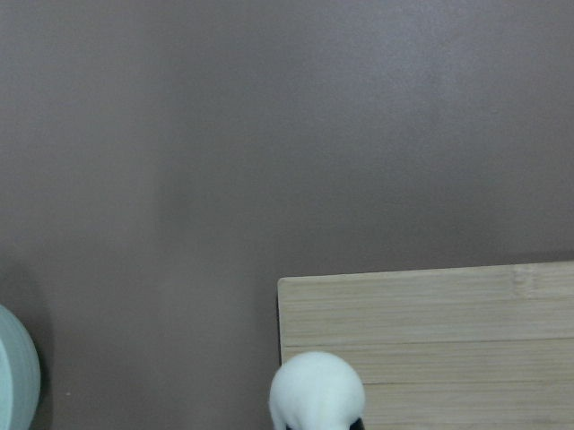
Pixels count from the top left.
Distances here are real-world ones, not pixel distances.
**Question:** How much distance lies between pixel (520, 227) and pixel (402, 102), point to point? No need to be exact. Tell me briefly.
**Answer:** Roughly 4 inches.

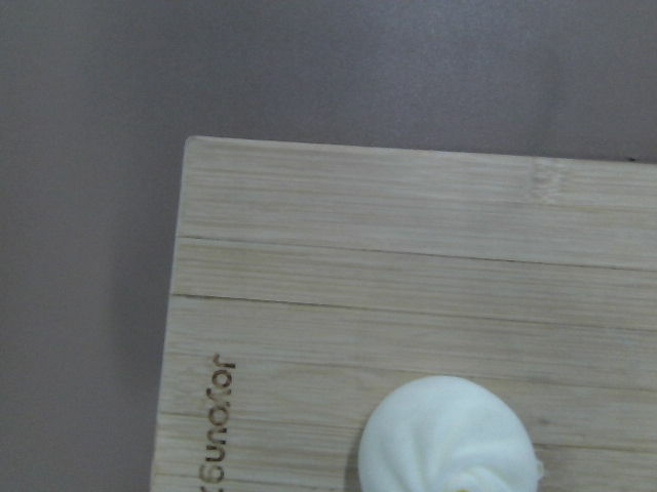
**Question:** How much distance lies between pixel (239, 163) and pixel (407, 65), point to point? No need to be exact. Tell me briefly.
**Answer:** Roughly 3 inches.

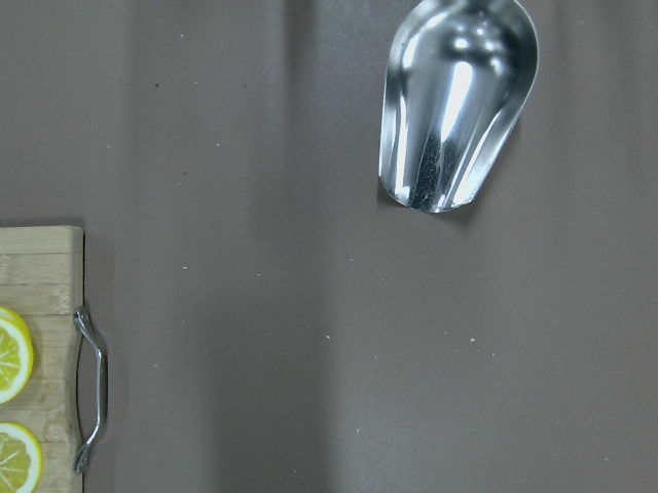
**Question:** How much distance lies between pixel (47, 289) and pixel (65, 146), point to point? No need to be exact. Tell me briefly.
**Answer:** Roughly 4 inches.

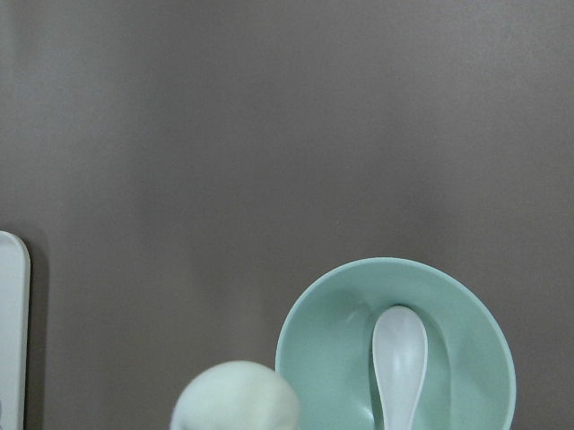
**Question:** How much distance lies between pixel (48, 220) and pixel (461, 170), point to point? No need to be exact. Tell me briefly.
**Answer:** Roughly 14 inches.

